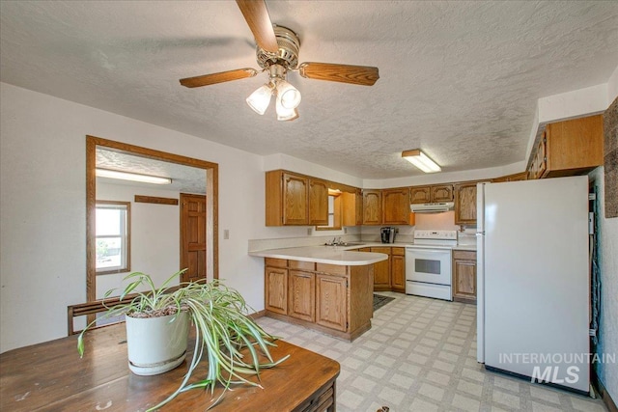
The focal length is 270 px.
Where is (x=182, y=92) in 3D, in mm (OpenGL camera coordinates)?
(-916, 828, -1945)

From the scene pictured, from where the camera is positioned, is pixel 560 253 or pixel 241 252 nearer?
pixel 560 253

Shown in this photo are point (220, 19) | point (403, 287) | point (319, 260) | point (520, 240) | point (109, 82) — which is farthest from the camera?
point (403, 287)

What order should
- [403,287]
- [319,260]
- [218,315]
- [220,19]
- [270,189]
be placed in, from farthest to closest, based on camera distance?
[403,287] → [270,189] → [319,260] → [220,19] → [218,315]

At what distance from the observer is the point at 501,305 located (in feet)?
7.55

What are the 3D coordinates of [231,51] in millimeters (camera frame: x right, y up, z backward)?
(-429, 852, -1477)

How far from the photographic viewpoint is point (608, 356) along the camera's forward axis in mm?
1859

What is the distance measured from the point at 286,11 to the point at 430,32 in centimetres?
72

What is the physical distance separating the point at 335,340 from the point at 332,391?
2.16 m

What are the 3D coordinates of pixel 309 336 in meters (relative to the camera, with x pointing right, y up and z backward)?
(0.01, -1.51, -3.09)

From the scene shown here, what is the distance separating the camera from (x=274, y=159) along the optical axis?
3736 mm

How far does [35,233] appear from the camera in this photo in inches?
76.2

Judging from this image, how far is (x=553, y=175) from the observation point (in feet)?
7.43

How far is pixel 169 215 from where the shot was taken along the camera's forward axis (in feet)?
18.7

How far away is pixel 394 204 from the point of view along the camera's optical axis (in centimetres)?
551

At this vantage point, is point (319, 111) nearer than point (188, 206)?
Yes

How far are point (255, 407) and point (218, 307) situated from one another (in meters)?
0.37

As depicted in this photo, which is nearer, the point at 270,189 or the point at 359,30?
the point at 359,30

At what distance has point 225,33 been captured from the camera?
1.33m

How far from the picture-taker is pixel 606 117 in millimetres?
1812

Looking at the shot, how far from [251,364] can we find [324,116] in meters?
2.00

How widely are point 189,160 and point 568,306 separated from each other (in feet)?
11.9

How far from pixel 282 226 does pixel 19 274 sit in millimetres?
2547
